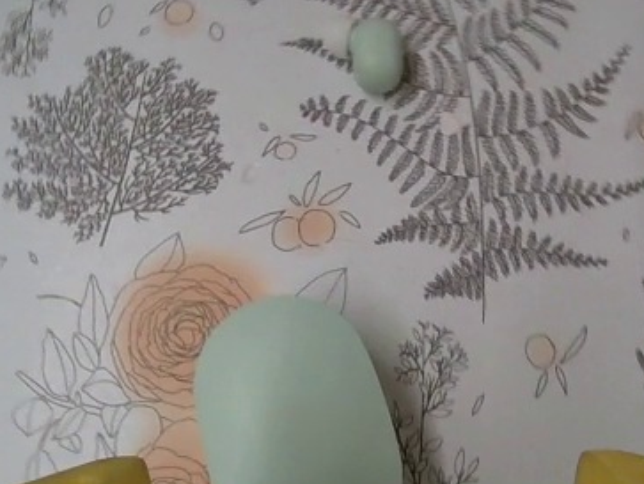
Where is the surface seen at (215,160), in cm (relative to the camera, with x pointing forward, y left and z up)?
(19.6, 3.0, 2.3)

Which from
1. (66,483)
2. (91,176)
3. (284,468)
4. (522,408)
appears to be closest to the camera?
(66,483)

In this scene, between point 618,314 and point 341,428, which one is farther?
point 618,314

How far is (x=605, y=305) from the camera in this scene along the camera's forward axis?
0.178 metres

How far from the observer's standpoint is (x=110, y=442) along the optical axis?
0.174m

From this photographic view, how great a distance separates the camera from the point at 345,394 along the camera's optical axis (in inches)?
5.86

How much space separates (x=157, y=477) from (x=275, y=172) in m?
0.084

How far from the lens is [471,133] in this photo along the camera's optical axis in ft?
0.641

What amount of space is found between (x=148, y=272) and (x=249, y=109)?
55mm

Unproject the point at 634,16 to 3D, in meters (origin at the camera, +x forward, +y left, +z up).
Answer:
(0.205, -0.096, 0.069)

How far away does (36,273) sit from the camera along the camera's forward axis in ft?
0.618

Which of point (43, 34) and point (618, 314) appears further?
point (43, 34)

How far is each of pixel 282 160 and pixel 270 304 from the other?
0.175ft

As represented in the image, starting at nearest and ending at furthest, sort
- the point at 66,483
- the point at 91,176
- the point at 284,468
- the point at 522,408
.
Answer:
the point at 66,483, the point at 284,468, the point at 522,408, the point at 91,176

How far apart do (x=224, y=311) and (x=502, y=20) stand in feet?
0.392

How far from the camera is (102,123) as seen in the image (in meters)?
0.202

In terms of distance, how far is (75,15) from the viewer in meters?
0.213

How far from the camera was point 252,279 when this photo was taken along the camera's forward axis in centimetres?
18.5

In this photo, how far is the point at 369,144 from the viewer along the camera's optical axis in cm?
19.6

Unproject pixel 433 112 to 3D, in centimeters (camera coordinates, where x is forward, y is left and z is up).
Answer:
(19.8, -3.2, 3.7)

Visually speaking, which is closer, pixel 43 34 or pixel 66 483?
pixel 66 483

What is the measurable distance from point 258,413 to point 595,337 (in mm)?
90

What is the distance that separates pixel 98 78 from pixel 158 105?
21 millimetres
